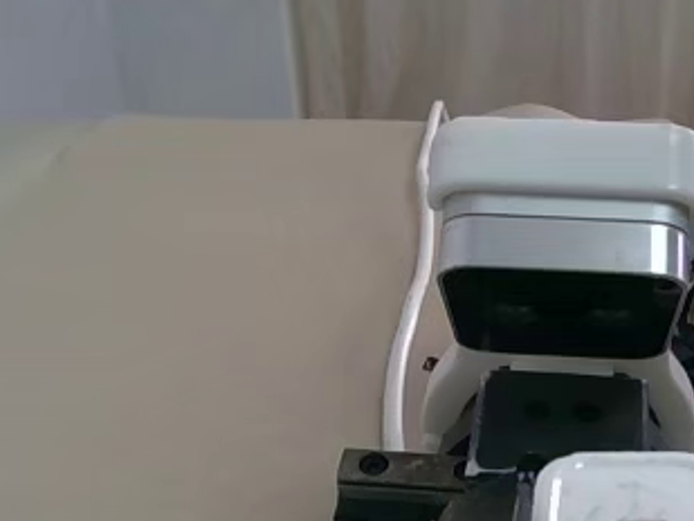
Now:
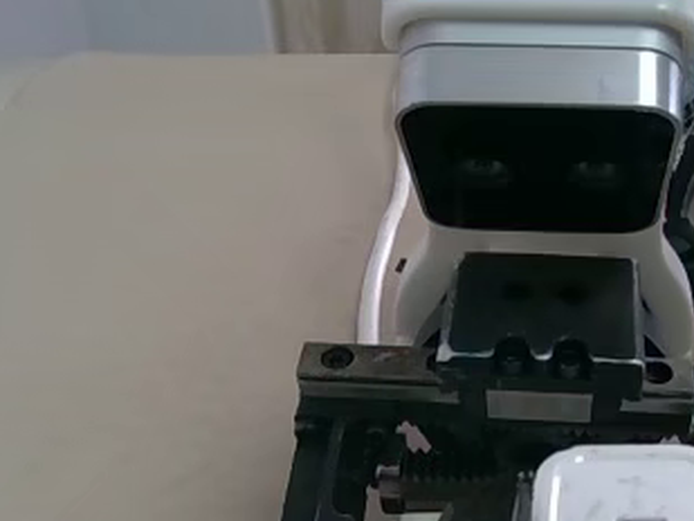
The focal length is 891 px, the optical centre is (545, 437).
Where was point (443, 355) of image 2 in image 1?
[471, 471]
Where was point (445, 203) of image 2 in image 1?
[475, 334]
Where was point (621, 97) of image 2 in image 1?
[634, 265]
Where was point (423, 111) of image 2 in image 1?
[463, 271]
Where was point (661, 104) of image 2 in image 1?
[670, 270]
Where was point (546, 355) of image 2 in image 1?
hidden
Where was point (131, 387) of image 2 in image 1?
[172, 464]
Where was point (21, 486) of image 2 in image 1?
out of view
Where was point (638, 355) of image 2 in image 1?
hidden
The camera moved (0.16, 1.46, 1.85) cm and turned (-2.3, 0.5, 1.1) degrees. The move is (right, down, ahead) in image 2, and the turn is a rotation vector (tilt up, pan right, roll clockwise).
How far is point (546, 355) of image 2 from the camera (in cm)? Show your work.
Same point in image 1: hidden, so can't triangulate
Depth by eye: about 14.4 cm
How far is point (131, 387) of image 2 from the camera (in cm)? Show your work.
Same point in image 1: (172, 464)
Lens distortion: small
Without the rotation = (172, 464) rotated by (2.3, -0.5, -1.1) degrees = (163, 436)
Disparity in y = 436 - 387 = 49 px
Pixels from centre = 436 - 437 = -1 px
Depth = (focal length * move down - pixels from centre * move ahead) / disparity = (891 * 1.46 - (-1) * 1.85) / 49 = (1300.86 - (-1.85)) / 49 = 1302.71 / 49 = 26.6 cm
